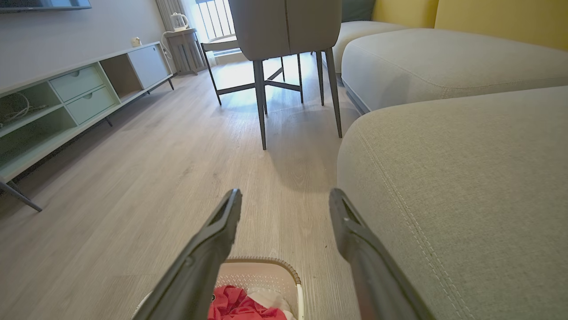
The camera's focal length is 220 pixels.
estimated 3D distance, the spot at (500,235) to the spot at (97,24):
3.03 m
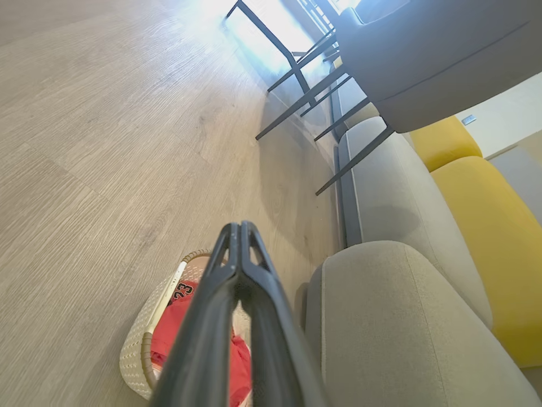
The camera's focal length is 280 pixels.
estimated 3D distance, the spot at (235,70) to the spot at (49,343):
1.23 m
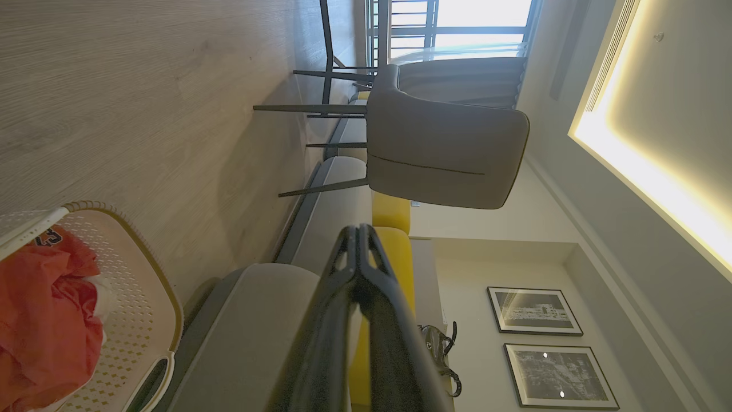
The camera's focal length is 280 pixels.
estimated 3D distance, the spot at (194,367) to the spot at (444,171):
0.88 m
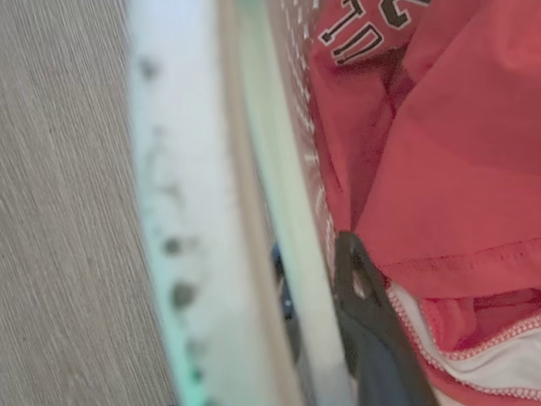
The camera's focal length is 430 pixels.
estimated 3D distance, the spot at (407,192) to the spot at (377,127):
0.03 m
